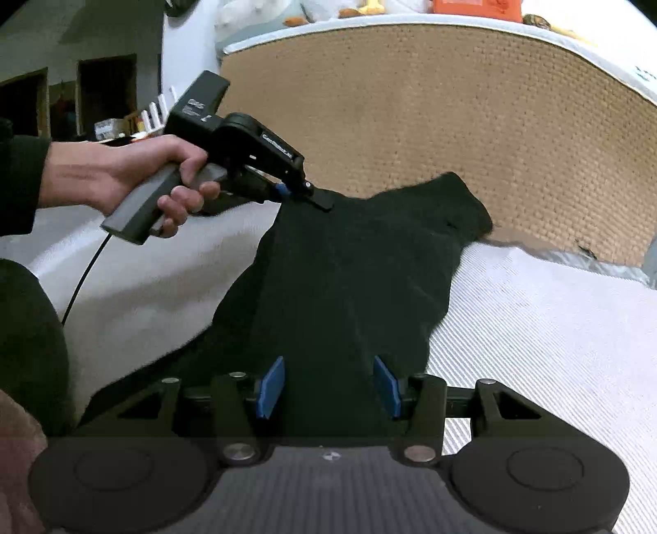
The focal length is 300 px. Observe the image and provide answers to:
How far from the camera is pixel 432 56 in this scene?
40.4cm

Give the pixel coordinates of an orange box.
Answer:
(472,5)

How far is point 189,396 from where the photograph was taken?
7.9 cm

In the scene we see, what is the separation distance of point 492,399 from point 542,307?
11.75 inches

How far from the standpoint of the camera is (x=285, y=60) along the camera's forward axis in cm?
58.3

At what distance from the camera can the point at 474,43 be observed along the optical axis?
35.0cm

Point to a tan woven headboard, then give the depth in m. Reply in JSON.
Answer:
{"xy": [451, 115], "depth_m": 0.434}

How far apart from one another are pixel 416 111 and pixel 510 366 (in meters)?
0.455

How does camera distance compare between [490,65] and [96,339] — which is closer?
[96,339]

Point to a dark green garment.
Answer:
(349, 283)

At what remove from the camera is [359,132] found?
0.558 m

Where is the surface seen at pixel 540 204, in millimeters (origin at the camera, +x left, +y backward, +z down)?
(-361, -406, -128)

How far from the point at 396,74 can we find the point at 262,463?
608mm

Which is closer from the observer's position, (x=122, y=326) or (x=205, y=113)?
(x=205, y=113)

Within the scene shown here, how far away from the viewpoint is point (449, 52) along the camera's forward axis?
0.382 meters

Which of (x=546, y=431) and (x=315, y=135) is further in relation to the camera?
(x=315, y=135)

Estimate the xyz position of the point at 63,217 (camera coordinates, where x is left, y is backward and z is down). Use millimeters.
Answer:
(549, -464, -134)

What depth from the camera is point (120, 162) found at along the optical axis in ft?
0.631

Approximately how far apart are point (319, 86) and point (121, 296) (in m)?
0.559

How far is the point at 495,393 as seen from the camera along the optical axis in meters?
0.076
